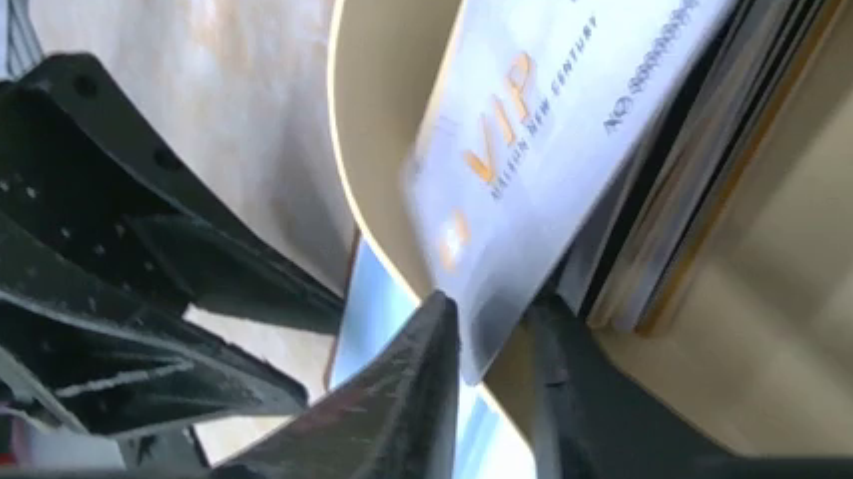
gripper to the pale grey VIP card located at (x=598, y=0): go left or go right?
Right.
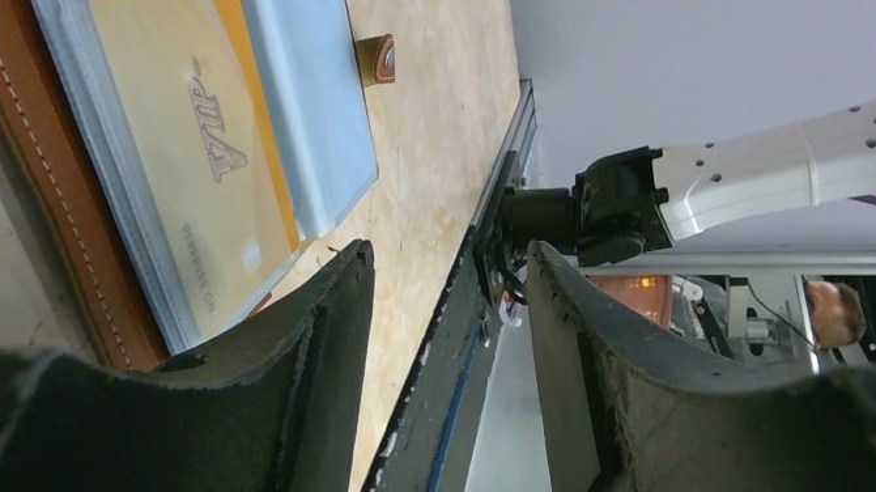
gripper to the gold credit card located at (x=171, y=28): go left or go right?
Left.
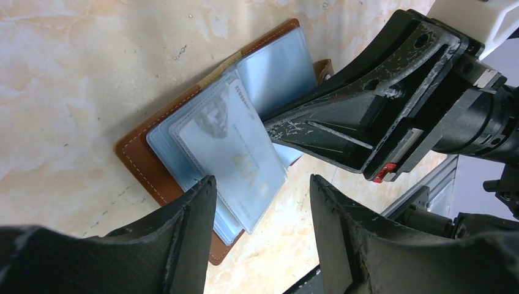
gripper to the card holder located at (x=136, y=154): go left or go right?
Left.
